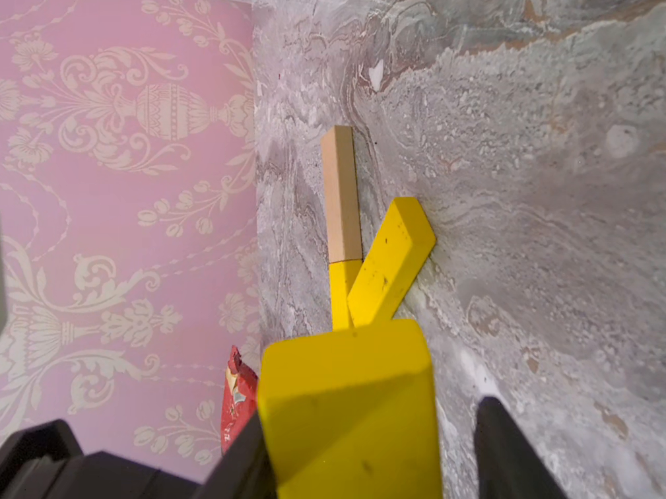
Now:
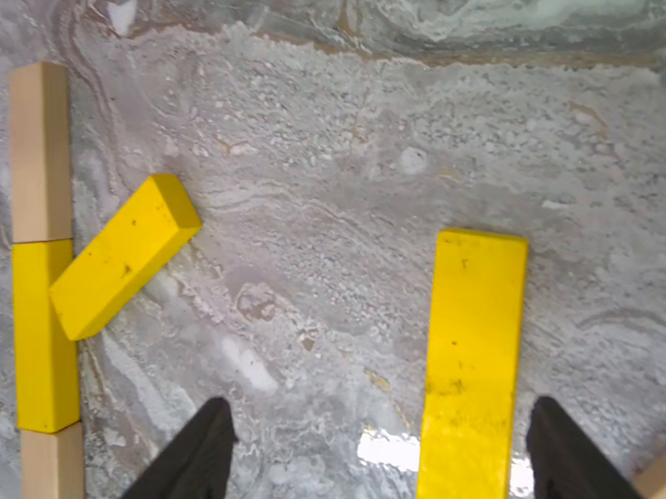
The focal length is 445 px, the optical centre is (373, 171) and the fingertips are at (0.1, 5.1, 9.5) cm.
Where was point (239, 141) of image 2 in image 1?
[456, 157]
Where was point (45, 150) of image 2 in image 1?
[339, 191]
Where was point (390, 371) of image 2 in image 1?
[626, 410]
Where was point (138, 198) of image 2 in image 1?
[387, 219]
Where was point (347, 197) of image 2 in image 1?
[553, 197]
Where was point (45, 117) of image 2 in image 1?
[338, 166]
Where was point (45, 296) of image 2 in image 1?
[345, 303]
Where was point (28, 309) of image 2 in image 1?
[337, 314]
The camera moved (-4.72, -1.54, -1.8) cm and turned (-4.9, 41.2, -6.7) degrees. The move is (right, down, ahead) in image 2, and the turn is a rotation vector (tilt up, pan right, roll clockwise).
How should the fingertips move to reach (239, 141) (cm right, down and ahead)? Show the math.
In image 1: (456, 157)
Lens distortion: small
Corrected for the turn = (456, 157) rotated by (4.9, -41.2, 6.7) degrees = (114, 102)
Parallax in x = 114 - 239 = -125 px
Pixels from centre = 114 - 373 = -259 px
Depth = (focal length × move right - pixels from centre × move ahead) / parallax = (445 × (-4.72) - (-259) × (-1.8)) / (-125) = (-2100.4 - 466.2) / (-125) = -2566.6 / (-125) = 20.5 cm
Right of the camera = (x - centre x) × depth / focal length = (239 - 373) × 20.5 / 445 = -6.2 cm
Down from the camera = (y - centre y) × depth / focal length = (141 - 171) × 20.5 / 445 = -1.4 cm
From the fingertips = (right, down, depth) - fingertips = (-6.2, -1.4, 20.5) - (0.1, 5.1, 9.5) = (-6.3, -6.5, 11.0) cm
Would closing now pinch that exact spot? no
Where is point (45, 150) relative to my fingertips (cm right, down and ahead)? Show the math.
In image 1: (339, 191)
Lens distortion: small
Corrected for the turn = (339, 191) rotated by (4.9, -41.2, 6.7) degrees = (-81, 120)
Parallax in x = -81 - 45 = -126 px
Pixels from centre = -81 - 373 = -454 px
Depth = (focal length × move right - pixels from centre × move ahead) / parallax = (445 × (-4.72) - (-454) × (-1.8)) / (-126) = (-2100.4 - 817.2) / (-126) = -2917.6 / (-126) = 23.2 cm
Right of the camera = (x - centre x) × depth / focal length = (45 - 373) × 23.2 / 445 = -17.1 cm
Down from the camera = (y - centre y) × depth / focal length = (150 - 171) × 23.2 / 445 = -1.1 cm
From the fingertips = (right, down, depth) - fingertips = (-17.1, -1.1, 23.2) - (0.1, 5.1, 9.5) = (-17.2, -6.2, 13.7) cm
Would closing now pinch that exact spot? no
